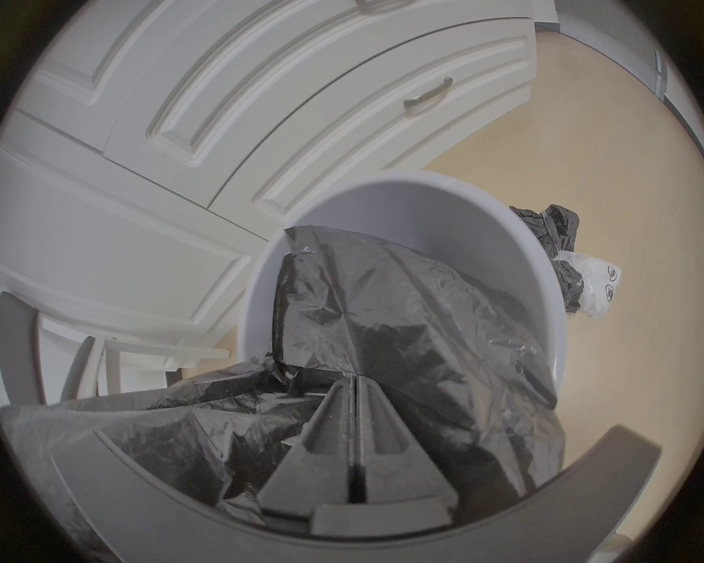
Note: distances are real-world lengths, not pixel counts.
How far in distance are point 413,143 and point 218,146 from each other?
327 mm

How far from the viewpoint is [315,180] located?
29.7cm

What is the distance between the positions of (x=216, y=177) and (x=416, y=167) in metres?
0.384

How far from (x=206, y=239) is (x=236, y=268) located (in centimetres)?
10.2

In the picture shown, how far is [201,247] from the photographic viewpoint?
0.939ft

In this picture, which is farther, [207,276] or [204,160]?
[207,276]

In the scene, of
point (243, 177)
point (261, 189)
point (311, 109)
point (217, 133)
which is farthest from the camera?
point (261, 189)

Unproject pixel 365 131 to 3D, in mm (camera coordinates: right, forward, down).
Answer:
(22, 256, -242)

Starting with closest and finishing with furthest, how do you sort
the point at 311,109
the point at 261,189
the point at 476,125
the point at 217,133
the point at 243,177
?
the point at 217,133, the point at 311,109, the point at 243,177, the point at 261,189, the point at 476,125

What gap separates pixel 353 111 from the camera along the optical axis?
221 millimetres

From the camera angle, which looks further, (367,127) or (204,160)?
(367,127)

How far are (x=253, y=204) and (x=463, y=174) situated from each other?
1.354 feet

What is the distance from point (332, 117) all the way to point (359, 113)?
44 millimetres

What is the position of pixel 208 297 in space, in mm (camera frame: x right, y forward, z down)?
(-347, 391, 37)

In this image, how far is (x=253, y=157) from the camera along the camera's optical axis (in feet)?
0.714

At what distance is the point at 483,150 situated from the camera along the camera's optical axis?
320 millimetres

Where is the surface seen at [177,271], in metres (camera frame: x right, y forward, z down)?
(-0.341, 0.290, -0.022)

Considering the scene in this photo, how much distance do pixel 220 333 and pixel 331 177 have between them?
59.3 cm

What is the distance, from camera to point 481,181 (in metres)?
0.312

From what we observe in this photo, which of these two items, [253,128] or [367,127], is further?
[367,127]

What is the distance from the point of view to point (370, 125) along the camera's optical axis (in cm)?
25.0

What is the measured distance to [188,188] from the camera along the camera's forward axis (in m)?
0.198

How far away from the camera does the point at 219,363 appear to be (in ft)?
1.855
